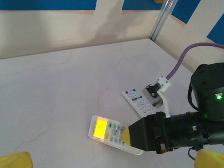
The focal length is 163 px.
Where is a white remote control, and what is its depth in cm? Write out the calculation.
Location: (108, 132)
Edge pixels: (113, 146), (121, 123)
Size in the image = sqrt((121 - 113)**2 + (146 - 123)**2) = 24 px
Actual size ~ 5.2 cm
Depth = focal length * actual size / size in the image = 163 * 5.2 / 24 = 35.3 cm
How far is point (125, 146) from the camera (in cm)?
34.6
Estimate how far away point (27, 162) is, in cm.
9.1
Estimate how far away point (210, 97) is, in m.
0.206
